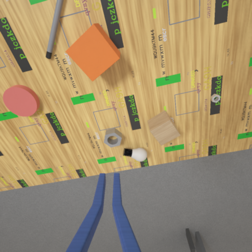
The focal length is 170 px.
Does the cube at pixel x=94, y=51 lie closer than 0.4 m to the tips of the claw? Yes.
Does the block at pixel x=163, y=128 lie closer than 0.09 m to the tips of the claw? No.
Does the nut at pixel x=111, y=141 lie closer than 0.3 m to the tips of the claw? Yes.
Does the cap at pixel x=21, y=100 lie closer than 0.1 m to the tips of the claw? No.
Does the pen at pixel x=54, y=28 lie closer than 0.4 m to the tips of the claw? Yes.
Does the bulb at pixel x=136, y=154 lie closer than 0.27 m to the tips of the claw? Yes.
